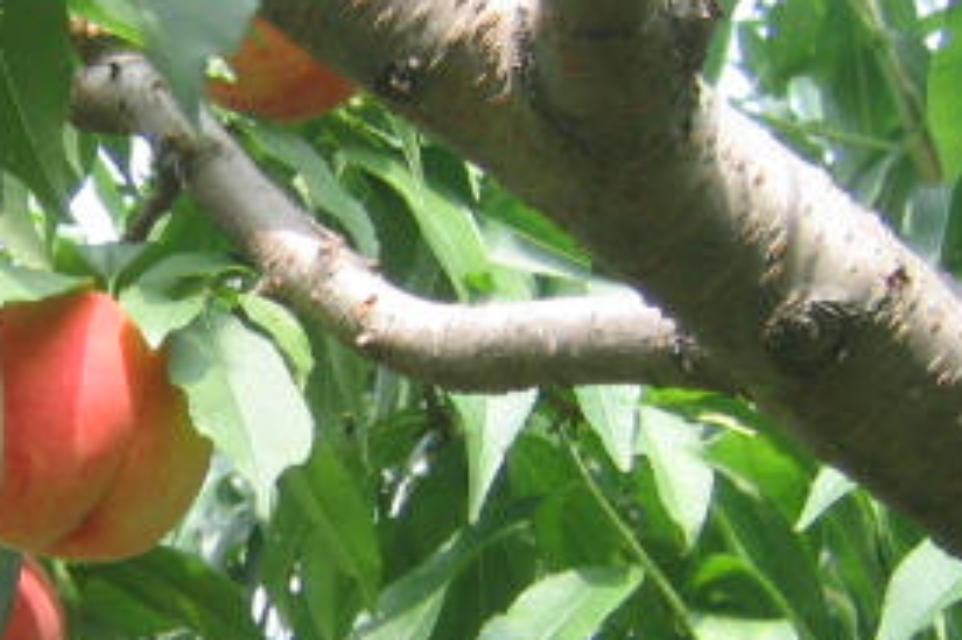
### How far away from the viewer does the surface at (624, 508) sit? In millimetres, please. Just the number.
916

### How far is the surface at (746, 302) from where the picture was taken? In millimetres, please. Just the number.
542

### Is the thick tree branch at (365, 292) set back farther from the camera than the surface at (750, 183)? Write 1 for yes and 0 for no.
1

### Looking at this photo, what's the depth of the surface at (876, 330)? In millimetres, please. Just the number.
553

### dist the surface at (746, 302) to the thick tree branch at (365, 292)? In millimetres, please. Just the number.
103

